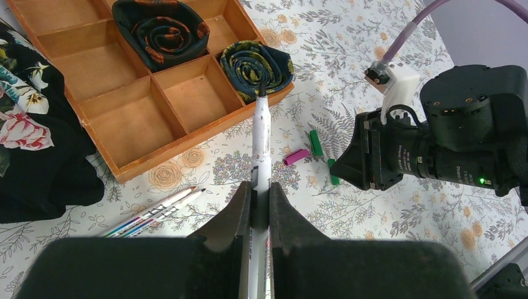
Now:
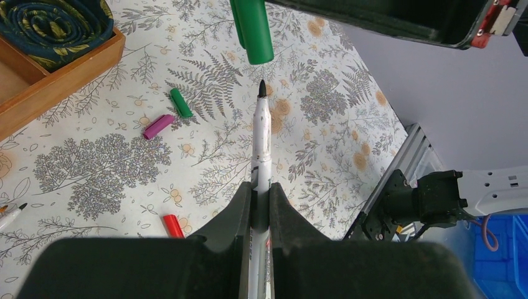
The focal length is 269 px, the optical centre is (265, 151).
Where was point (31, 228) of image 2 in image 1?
[202, 206]
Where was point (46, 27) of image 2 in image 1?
[247, 73]
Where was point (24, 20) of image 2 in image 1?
[238, 68]
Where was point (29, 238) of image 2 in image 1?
[200, 213]
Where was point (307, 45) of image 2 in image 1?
hidden
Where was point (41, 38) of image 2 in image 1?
[244, 81]
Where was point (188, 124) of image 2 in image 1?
[317, 160]
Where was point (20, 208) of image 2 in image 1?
[201, 190]
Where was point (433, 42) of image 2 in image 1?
moved
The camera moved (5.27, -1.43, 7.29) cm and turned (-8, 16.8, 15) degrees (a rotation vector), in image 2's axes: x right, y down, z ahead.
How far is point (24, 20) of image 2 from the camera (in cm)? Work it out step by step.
Same point in image 1: (238, 68)
Lens distortion: small
With the camera's turn undone = (238, 68) rotated by (8, -16.8, -15) degrees = (120, 38)
Disparity in x = 120 - 24 = 96 px
Pixels from centre = 120 - 265 = -145 px
Depth = (focal length * move right - pixels from centre * move ahead) / disparity = (269 * 5.27 - (-145) * 7.29) / 96 = (1417.63 - (-1057.05)) / 96 = 2474.68 / 96 = 25.8 cm
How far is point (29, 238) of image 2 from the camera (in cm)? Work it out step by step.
Same point in image 1: (200, 213)
Lens distortion: small
With the camera's turn undone = (200, 213) rotated by (8, -16.8, -15) degrees = (127, 206)
Disparity in x = 127 - 29 = 98 px
Pixels from centre = 127 - 265 = -138 px
Depth = (focal length * move right - pixels from centre * move ahead) / disparity = (269 * 5.27 - (-138) * 7.29) / 98 = (1417.63 - (-1006.02)) / 98 = 2423.65 / 98 = 24.7 cm
